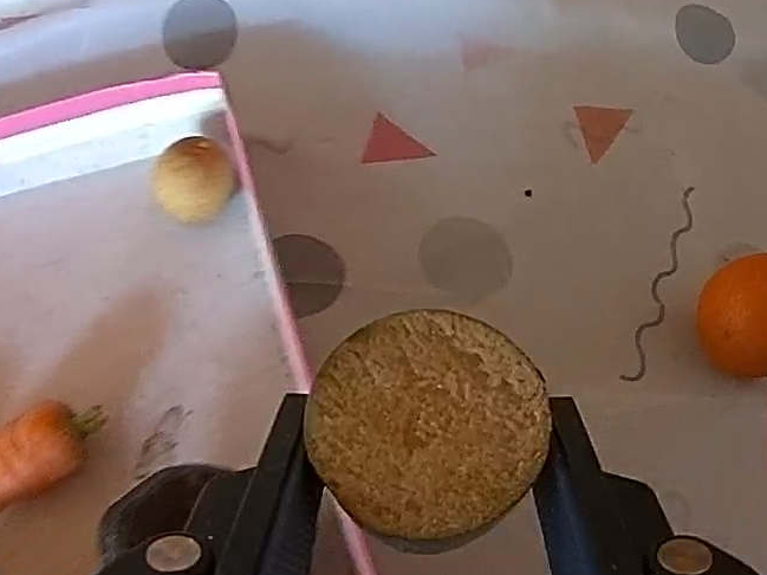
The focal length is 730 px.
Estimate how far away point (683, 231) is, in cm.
25.1
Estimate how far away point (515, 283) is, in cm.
23.0
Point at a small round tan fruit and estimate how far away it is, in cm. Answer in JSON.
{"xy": [196, 182], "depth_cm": 21.4}
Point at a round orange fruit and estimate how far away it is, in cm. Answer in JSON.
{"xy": [755, 316], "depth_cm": 19.7}
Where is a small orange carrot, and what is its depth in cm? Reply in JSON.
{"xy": [26, 454], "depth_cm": 15.8}
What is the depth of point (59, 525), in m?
0.17
